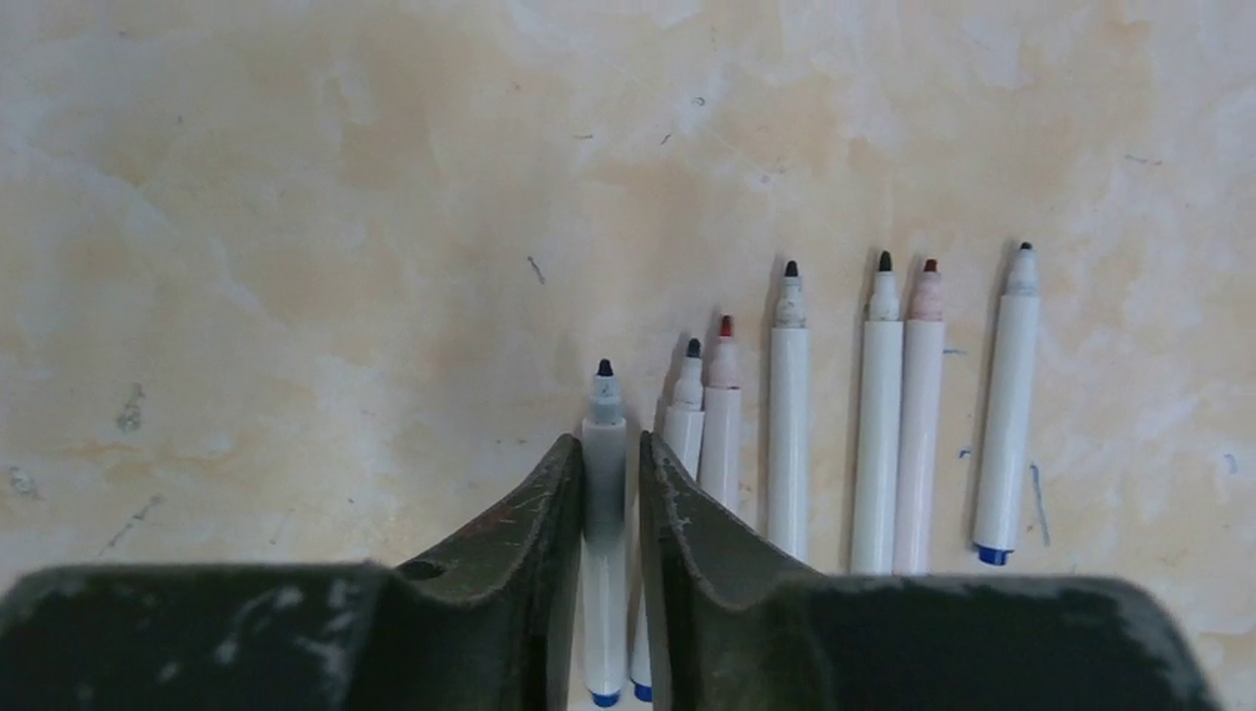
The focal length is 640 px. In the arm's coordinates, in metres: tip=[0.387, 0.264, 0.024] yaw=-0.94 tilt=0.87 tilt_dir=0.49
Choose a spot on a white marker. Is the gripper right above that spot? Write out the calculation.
White marker: at (883, 329)
Spot straight below the gripper: (611, 447)
Gap right in the picture ≈ 0.068 m
Gap up in the picture ≈ 0.028 m
Picture right, in the arm's axes = (cos(yaw), sin(yaw)) = (cos(-0.94), sin(-0.94)) = (0.590, -0.808)
Picture up, in the arm's axes = (-sin(yaw), cos(yaw)) = (0.808, 0.590)
Move = gap right × picture right + gap up × picture up = 0.068 × (0.590, -0.808) + 0.028 × (0.808, 0.590) = (0.063, -0.038) m
Target = tip + move = (0.387, 0.264) + (0.063, -0.038) = (0.450, 0.226) m
Distance to move = √(0.063² + (-0.038)²) = 0.074 m
Lined up (within 0.02 m)? 0.074 ≥ 0.02, so no
